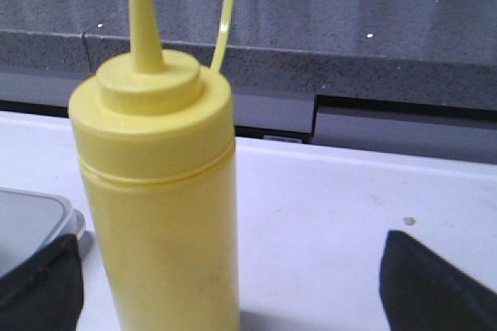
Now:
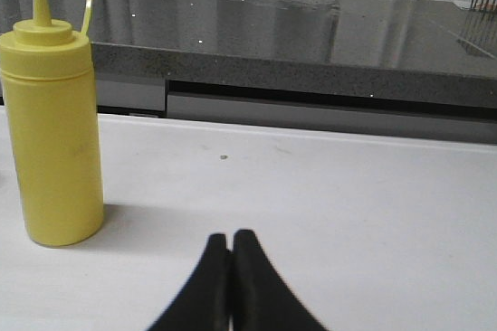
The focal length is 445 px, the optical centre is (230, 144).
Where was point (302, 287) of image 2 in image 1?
out of view
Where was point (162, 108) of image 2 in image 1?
[308, 129]
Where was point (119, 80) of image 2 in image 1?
[252, 93]
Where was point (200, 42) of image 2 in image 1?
[370, 36]
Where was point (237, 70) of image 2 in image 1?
[432, 81]
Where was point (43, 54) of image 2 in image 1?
[148, 139]
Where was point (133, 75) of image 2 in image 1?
[273, 88]
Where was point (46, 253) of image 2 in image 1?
out of view
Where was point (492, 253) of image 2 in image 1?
out of view
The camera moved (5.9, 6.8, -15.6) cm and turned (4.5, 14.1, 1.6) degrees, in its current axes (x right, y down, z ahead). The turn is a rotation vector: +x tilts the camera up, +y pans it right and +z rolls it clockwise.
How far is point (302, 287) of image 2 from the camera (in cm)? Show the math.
Same point in image 1: out of view, so can't triangulate
Depth by eye ≈ 34.4 cm
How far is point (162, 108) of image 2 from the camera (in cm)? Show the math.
Same point in image 1: (308, 129)
Lens distortion: small
Corrected for the turn = (308, 129) rotated by (-4.5, -14.1, -1.6) degrees = (198, 163)
Disparity in y = 163 - 108 = 55 px
Pixels from centre = 163 - 144 = 19 px
Depth = (focal length · move down - pixels from centre · move ahead) / disparity = (445 · 6.8 - 19 · (-15.6)) / 55 = (3026 - (-296.4)) / 55 = 3322.4 / 55 = 60.4 cm
